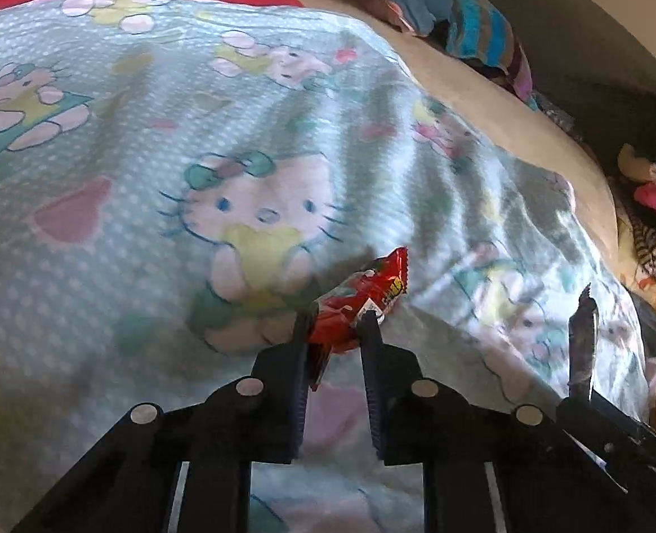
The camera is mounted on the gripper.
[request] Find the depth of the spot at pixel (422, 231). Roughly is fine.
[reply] Around 21 centimetres.
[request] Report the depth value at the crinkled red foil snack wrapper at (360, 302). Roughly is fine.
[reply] Around 13 centimetres.
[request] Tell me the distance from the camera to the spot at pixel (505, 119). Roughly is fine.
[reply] Around 60 centimetres.
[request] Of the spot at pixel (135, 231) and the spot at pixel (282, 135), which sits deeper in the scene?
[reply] The spot at pixel (282, 135).
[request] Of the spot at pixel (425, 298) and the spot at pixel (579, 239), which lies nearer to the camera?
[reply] The spot at pixel (425, 298).
